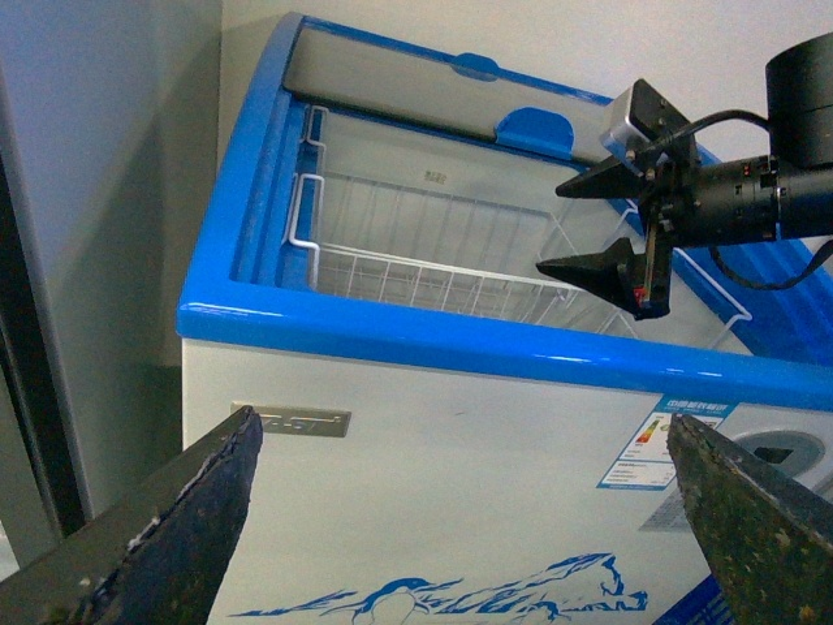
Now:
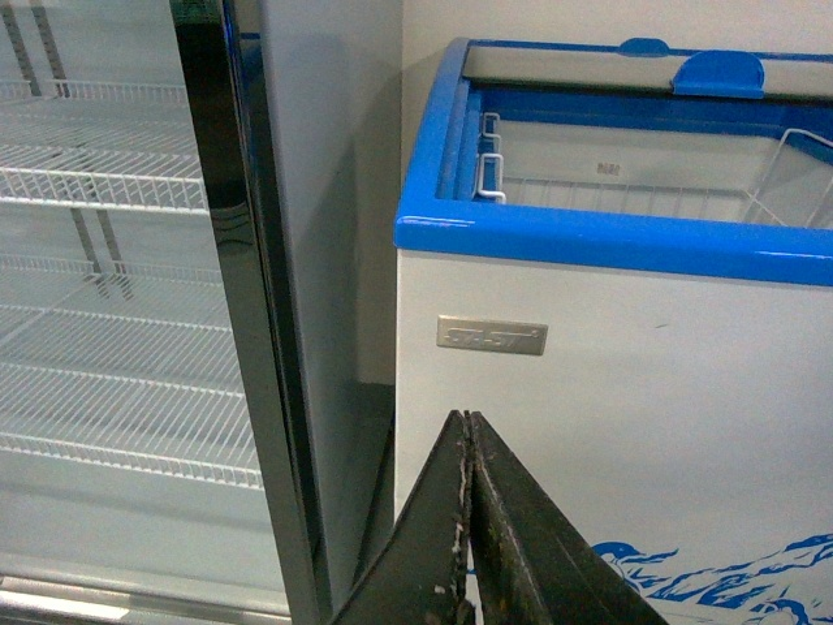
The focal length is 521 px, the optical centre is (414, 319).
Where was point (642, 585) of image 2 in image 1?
[431, 605]
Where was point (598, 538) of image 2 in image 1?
[394, 576]
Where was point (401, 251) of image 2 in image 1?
[186, 340]
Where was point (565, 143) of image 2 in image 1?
[395, 148]
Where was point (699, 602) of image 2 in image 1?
[478, 611]
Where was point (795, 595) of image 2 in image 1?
[551, 598]
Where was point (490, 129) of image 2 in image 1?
[315, 134]
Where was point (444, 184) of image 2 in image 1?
[245, 249]
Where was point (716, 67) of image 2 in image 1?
[533, 123]
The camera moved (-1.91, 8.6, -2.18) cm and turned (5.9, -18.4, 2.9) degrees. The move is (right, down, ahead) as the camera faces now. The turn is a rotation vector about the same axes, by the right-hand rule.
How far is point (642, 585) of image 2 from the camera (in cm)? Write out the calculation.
Match in image 1: (431, 605)
Lens distortion: small
Without the rotation = (431, 605) rotated by (-5.9, 18.4, -2.9) degrees = (633, 698)
Shift in y = 698 - 585 = 113 px
Pixels from centre = 698 - 319 = 379 px
Depth = (focal length * move down - pixels from centre * move ahead) / shift = (521 * 8.6 - 379 * (-2.18)) / 113 = (4480.6 - (-826.22)) / 113 = 5306.82 / 113 = 47.0 cm
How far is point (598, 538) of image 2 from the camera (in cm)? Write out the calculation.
Match in image 1: (394, 576)
Lens distortion: small
Without the rotation = (394, 576) rotated by (-5.9, 18.4, -2.9) degrees = (586, 657)
Shift in y = 657 - 538 = 119 px
Pixels from centre = 657 - 319 = 338 px
Depth = (focal length * move down - pixels from centre * move ahead) / shift = (521 * 8.6 - 338 * (-2.18)) / 119 = (4480.6 - (-736.84)) / 119 = 5217.44 / 119 = 43.8 cm
